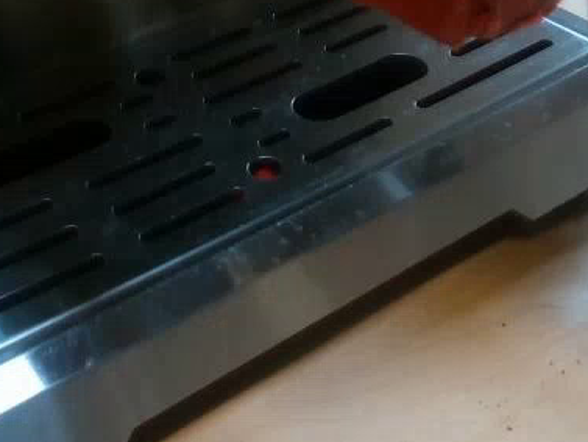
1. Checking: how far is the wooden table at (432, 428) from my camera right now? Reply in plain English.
The picture puts the wooden table at (432, 428) at a depth of 283 millimetres.
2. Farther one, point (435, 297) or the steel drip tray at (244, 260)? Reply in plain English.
Seen from the camera, of point (435, 297) and the steel drip tray at (244, 260) the further one is point (435, 297).
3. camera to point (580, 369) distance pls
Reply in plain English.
Along the camera's viewing axis, point (580, 369) is 302 millimetres out.
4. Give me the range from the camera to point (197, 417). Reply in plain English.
By my estimate, point (197, 417) is 284 millimetres from the camera.
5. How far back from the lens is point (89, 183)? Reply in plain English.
The z-distance from the camera to point (89, 183) is 286 millimetres.
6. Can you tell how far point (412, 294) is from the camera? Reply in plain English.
Looking through the camera, point (412, 294) is about 325 millimetres away.
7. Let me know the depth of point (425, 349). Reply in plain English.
From where the picture was taken, point (425, 349) is about 307 millimetres away.
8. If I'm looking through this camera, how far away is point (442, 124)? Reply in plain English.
Seen from the camera, point (442, 124) lies at a depth of 307 millimetres.
